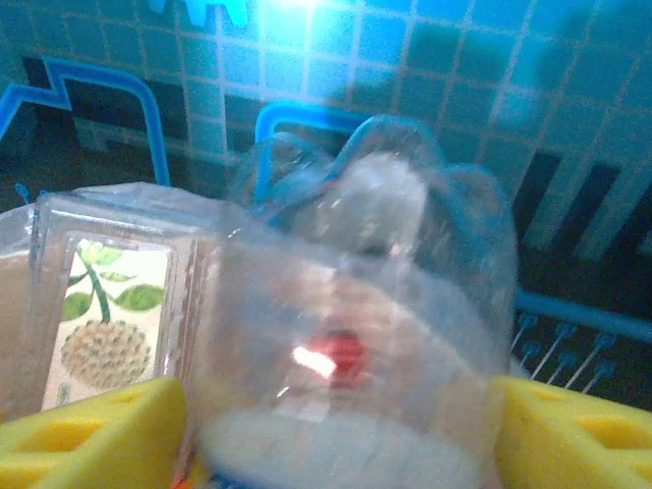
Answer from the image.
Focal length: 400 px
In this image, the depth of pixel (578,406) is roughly 0.073 m.
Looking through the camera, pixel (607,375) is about 0.413 m away.
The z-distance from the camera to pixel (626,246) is 0.328 m.
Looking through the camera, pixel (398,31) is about 0.285 m away.
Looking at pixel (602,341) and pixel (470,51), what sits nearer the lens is pixel (470,51).
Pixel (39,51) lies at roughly 0.374 m from the camera.
